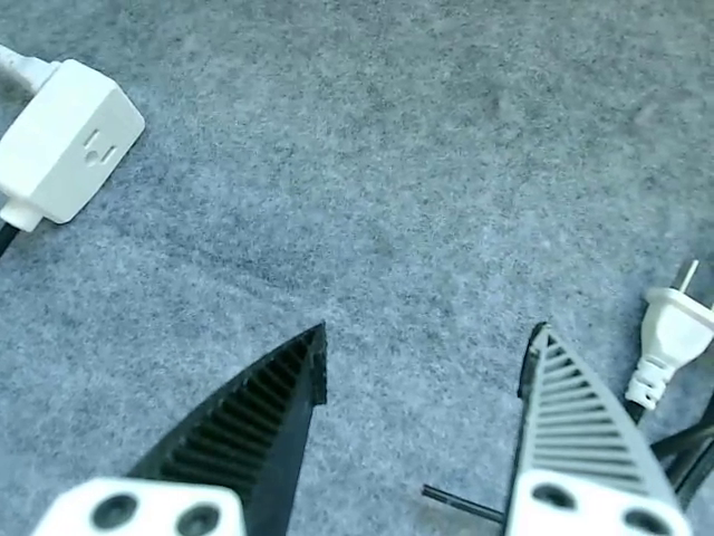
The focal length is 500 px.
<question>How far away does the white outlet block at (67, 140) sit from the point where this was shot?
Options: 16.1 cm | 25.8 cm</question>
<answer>16.1 cm</answer>
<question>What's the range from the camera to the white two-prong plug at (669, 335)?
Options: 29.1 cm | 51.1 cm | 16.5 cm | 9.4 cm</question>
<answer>16.5 cm</answer>
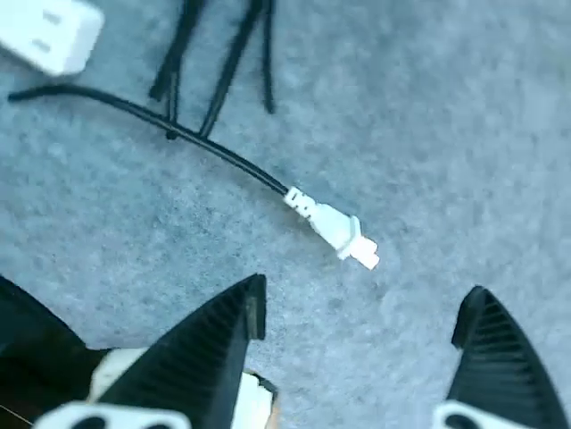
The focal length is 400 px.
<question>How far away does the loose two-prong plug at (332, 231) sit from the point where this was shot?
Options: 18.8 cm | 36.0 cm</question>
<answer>18.8 cm</answer>
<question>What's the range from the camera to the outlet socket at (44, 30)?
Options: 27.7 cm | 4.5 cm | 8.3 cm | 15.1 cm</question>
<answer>15.1 cm</answer>
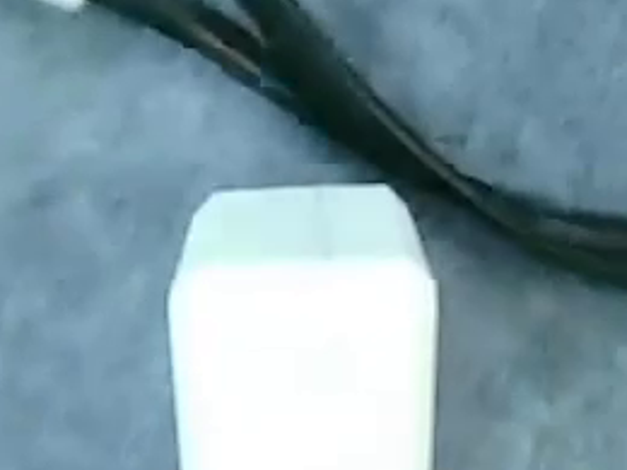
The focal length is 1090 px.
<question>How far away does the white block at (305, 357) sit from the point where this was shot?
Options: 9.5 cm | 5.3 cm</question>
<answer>9.5 cm</answer>
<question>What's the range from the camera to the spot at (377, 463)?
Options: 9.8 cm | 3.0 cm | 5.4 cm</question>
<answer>9.8 cm</answer>
